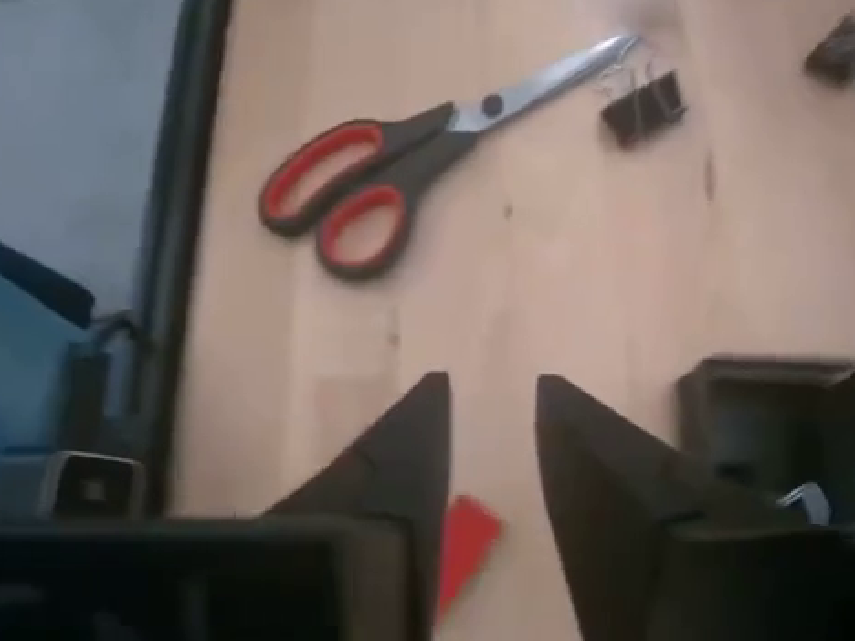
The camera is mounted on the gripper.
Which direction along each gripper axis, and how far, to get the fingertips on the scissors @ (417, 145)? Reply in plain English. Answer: To bring the fingertips to the scissors @ (417, 145), the gripper must move 2.1 cm left, 3.3 cm up and 17.3 cm forward.
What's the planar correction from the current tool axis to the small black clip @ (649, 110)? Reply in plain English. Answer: The planar move that aligns the end effector with the small black clip @ (649, 110) is 8.1 cm right and 4.8 cm up.
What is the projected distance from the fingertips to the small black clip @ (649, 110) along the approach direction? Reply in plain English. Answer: In the gripper's forward direction, the gap from the tips to the small black clip @ (649, 110) measures 17.9 cm.
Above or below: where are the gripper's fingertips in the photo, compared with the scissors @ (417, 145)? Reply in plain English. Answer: In the photo, the gripper's fingertips are below the scissors @ (417, 145).
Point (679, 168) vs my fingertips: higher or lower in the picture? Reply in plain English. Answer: Point (679, 168) is higher in the picture.
